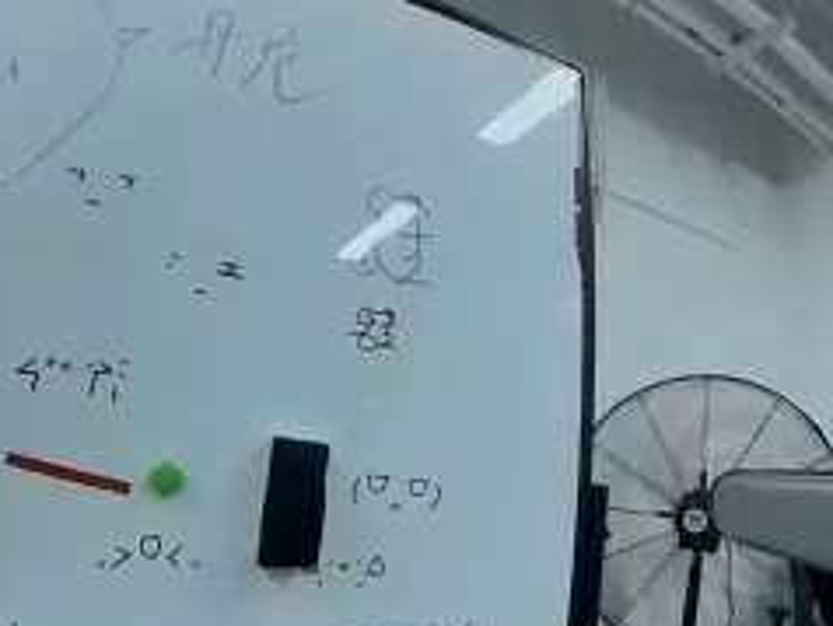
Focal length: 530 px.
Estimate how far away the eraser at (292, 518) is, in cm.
45.8
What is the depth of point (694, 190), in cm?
204.3
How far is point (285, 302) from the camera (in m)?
0.482
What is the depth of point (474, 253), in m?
0.563
